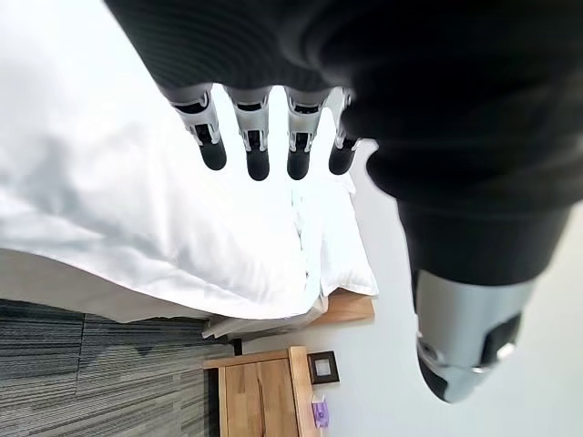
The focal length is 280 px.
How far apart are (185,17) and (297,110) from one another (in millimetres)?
74

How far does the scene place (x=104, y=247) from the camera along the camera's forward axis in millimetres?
226

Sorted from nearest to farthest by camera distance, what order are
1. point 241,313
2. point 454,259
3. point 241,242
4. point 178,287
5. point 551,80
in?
point 551,80 < point 454,259 < point 178,287 < point 241,242 < point 241,313

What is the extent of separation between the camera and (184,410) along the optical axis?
1.052 m

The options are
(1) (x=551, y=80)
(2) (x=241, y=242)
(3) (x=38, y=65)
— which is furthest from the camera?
(2) (x=241, y=242)

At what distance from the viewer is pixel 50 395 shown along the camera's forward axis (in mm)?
640

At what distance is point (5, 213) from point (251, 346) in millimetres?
1507

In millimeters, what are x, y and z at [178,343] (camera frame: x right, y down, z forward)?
(-464, 427, 1108)

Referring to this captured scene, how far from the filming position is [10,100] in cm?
15.5

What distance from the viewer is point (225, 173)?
359mm

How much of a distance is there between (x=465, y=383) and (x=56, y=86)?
0.264 metres

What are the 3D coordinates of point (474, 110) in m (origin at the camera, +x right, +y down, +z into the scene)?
(0.031, -0.022, 0.051)

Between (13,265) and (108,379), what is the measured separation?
26.72 inches

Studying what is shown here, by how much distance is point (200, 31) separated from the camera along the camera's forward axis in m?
0.063

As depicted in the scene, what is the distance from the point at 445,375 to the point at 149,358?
107.4 cm

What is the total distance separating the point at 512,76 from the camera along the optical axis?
0.153 feet

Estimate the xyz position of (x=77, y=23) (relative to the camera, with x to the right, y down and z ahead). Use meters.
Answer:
(-0.150, -0.143, 0.192)

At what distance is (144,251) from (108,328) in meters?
0.757

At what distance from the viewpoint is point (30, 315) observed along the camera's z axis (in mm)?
641

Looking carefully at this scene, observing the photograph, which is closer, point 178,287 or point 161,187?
point 161,187

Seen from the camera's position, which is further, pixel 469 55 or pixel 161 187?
pixel 161 187

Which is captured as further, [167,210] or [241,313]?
[241,313]

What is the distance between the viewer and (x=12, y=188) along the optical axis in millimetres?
161
